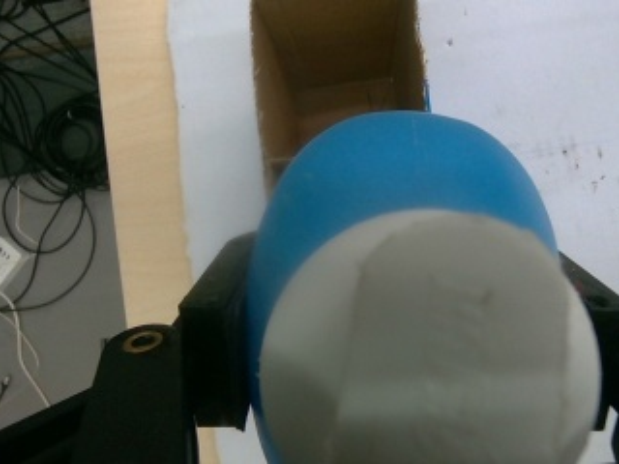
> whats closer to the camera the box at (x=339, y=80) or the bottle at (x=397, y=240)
the bottle
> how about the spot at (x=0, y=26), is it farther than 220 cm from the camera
no
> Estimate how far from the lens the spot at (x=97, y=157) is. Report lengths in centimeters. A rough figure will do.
116 cm
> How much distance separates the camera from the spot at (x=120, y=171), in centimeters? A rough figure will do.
46 cm
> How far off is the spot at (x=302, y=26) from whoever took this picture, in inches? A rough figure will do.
12 in
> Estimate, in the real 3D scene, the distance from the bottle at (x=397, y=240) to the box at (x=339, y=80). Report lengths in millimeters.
367 mm
